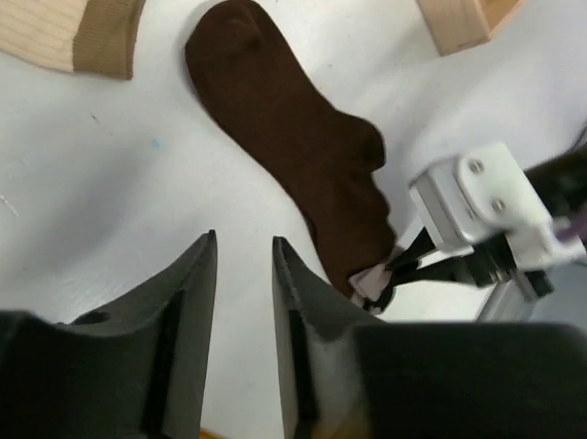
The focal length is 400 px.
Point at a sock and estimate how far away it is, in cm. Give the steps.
Position in the image: (321, 152)
Edges: (211, 8), (389, 254)
Apparent span = sqrt((389 - 211)^2 + (254 - 8)^2) = 304 px
Real span: about 24.1 cm
Depth = focal length * real span / apparent span = 400 * 24.1 / 304 = 31.7 cm
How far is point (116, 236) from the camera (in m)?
0.234
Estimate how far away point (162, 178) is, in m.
0.249
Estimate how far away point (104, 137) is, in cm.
23.1
